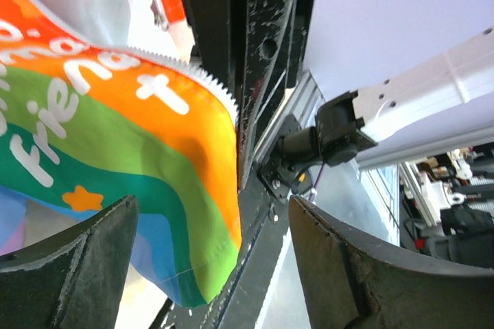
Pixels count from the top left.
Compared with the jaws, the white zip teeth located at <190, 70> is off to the left.
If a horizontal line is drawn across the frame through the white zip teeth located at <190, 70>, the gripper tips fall below it.
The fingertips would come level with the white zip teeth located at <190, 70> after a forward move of 5.0cm.
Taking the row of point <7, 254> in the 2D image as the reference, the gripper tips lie above it.
